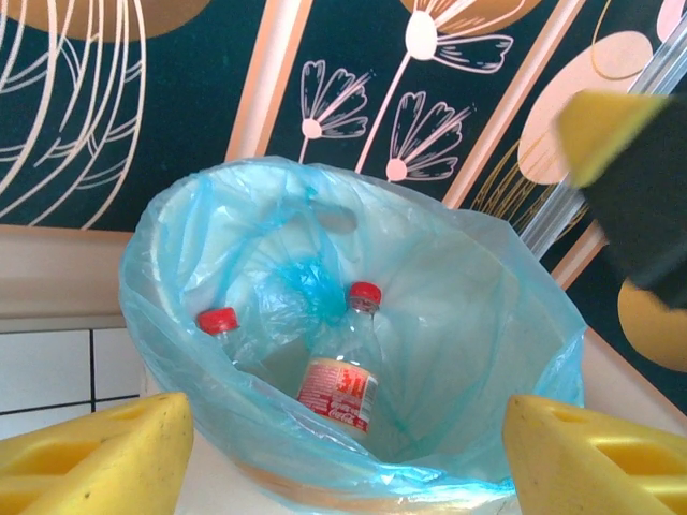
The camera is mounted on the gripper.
Is the spot at pixel (466,334) more in the foreground than the spot at pixel (466,152)?
[A] No
[B] Yes
Answer: [B]
Depth reading at the spot at pixel (96,226)?
[A] 2738mm
[B] 836mm
[C] 462mm
[D] 1513mm
Answer: [C]
Measure how far the spot at pixel (451,19) and the spot at pixel (384,383) are from each other.
[A] 885mm
[B] 404mm
Answer: [B]
The spot at pixel (96,226) to the spot at pixel (466,152), how far?
[A] 992mm
[B] 495mm
[C] 1986mm
[D] 247mm
Answer: [B]
For the log: distance between the spot at pixel (452,168) and the spot at pixel (466,334)?
[A] 111mm
[B] 199mm
[C] 355mm
[D] 636mm
Answer: [C]
From this vantage point, how far off is the spot at pixel (384,383)?
[A] 396mm
[B] 214mm
Answer: [A]
